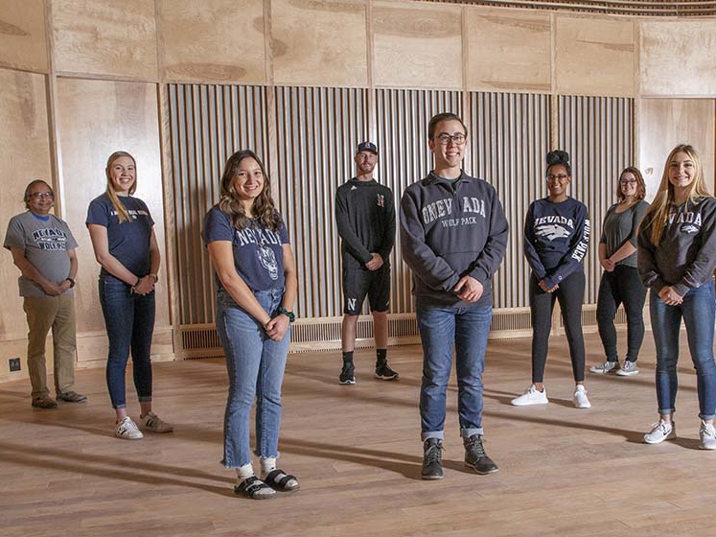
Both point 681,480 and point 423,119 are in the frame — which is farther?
point 423,119

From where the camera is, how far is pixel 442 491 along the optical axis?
2.84 meters

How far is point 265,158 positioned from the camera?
247 inches

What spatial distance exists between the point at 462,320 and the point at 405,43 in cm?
407

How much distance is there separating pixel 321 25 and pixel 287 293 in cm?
401

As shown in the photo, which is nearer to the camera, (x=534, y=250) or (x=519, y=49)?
(x=534, y=250)

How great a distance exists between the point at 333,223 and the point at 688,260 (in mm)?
3717

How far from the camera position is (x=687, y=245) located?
3.20m

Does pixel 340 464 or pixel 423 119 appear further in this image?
pixel 423 119

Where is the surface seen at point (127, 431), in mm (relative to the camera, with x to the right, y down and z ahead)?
(-1218, 868, 3753)

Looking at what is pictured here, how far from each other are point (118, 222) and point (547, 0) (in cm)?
499

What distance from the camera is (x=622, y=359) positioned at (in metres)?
5.51

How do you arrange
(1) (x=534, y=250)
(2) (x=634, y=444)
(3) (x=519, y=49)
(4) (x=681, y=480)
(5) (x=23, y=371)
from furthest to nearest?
(3) (x=519, y=49), (5) (x=23, y=371), (1) (x=534, y=250), (2) (x=634, y=444), (4) (x=681, y=480)

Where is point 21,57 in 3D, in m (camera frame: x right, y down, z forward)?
(-2.61, -1.64, 5.53)

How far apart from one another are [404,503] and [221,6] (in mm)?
4796

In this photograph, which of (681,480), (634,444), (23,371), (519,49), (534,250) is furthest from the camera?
(519,49)

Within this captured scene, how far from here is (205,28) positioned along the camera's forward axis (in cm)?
605

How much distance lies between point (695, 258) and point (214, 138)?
169 inches

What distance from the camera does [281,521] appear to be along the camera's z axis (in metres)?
2.61

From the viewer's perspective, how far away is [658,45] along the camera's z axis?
22.6ft

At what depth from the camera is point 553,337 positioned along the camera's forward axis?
6634 millimetres

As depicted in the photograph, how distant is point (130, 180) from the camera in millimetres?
3722

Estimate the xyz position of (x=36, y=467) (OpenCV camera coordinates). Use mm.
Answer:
(-1515, 941, 3362)
